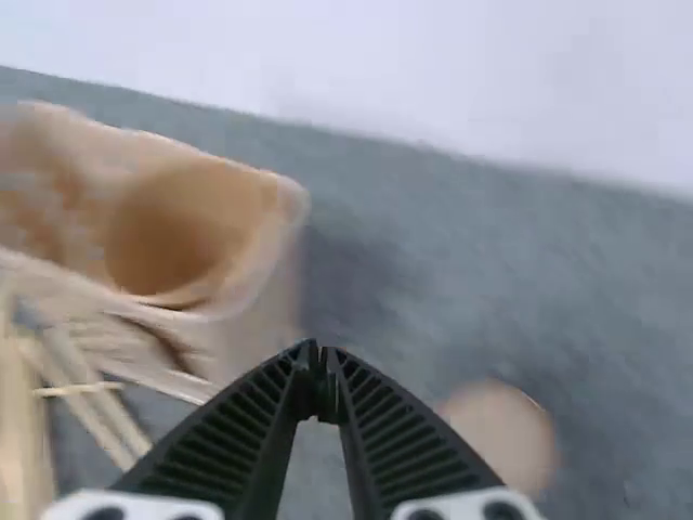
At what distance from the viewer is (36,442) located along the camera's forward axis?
29.7cm

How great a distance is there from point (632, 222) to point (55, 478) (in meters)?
0.440

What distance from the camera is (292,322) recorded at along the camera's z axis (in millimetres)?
335

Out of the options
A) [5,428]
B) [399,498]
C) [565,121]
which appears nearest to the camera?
[399,498]

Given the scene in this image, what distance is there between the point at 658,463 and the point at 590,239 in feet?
0.532

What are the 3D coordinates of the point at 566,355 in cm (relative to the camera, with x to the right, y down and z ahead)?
(14.2, 6.4, 33.0)

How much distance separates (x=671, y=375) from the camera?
12.82 inches

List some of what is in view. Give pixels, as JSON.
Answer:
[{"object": "basket", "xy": [162, 238]}, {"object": "blurred cup", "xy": [498, 428]}]

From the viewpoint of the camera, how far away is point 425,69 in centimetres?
44.4

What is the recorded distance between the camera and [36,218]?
0.285 metres

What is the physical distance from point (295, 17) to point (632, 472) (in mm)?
431

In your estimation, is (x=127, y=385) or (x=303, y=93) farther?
(x=303, y=93)

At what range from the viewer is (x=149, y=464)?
83 mm

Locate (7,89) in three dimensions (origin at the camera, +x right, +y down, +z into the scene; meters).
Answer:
(-0.354, -0.174, 0.493)

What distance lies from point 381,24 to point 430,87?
71 millimetres

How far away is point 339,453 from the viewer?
297 mm

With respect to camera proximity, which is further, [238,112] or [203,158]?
[238,112]

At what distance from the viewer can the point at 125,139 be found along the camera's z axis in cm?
26.8
